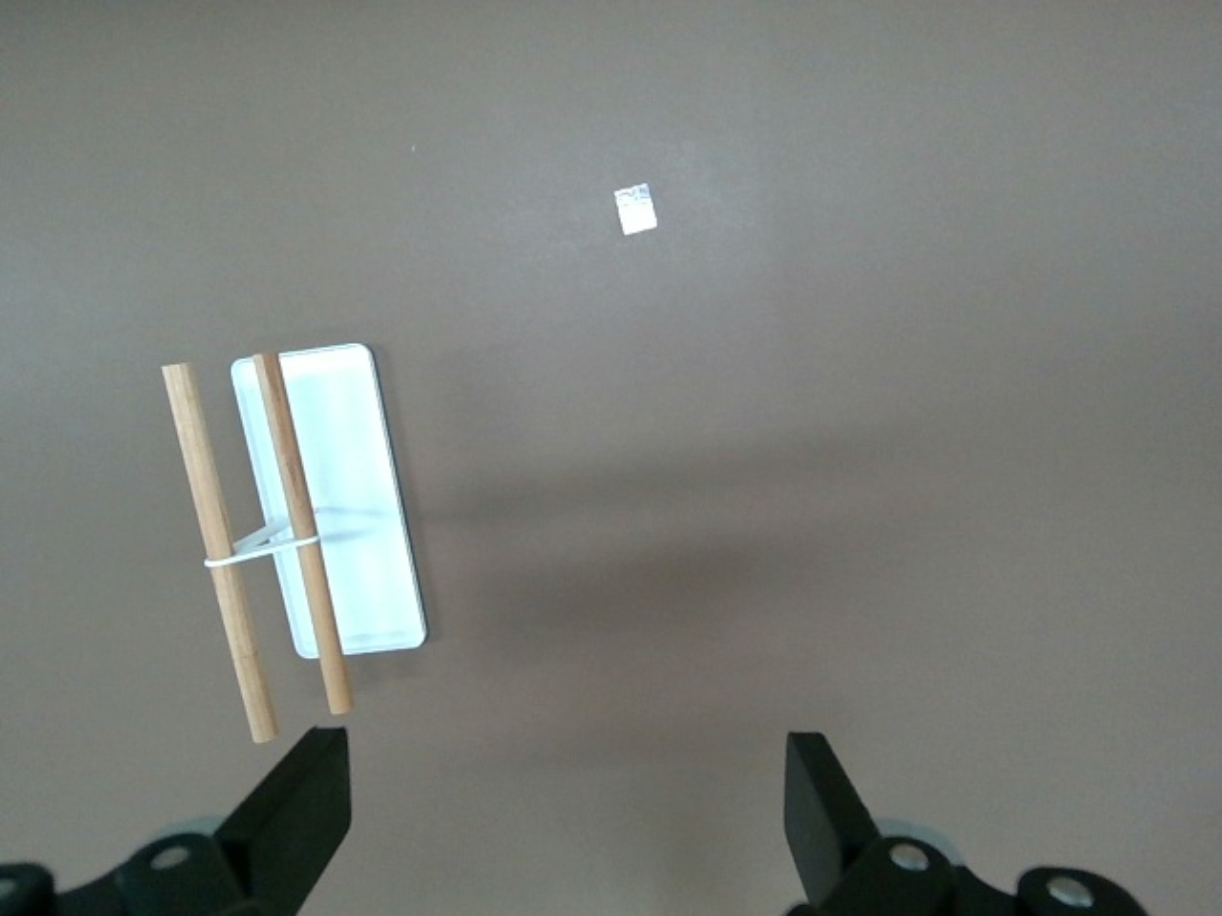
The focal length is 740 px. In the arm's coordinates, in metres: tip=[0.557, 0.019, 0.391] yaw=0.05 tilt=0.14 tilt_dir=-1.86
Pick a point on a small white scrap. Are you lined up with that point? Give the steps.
Small white scrap: pixel (634, 201)
Where the gripper would land: (628, 429)
Offset right in the picture: about 0.007 m
Offset up in the picture: about 0.165 m
Picture right, in the arm's axes = (cos(yaw), sin(yaw)) = (cos(0.05), sin(0.05)) = (0.999, 0.050)
Picture up, in the arm's axes = (-sin(yaw), cos(yaw)) = (-0.050, 0.999)
Move = offset right * picture right + offset up * picture up = 0.007 * (0.999, 0.050) + 0.165 * (-0.050, 0.999) = (-0.001, 0.165) m
Target = tip + move = (0.557, 0.019) + (-0.001, 0.165) = (0.556, 0.184) m
Length of the move = sqrt((-0.001)^2 + 0.165^2) = 0.165 m
Lined up (within 0.02 m)? 0.165 >= 0.02, so no
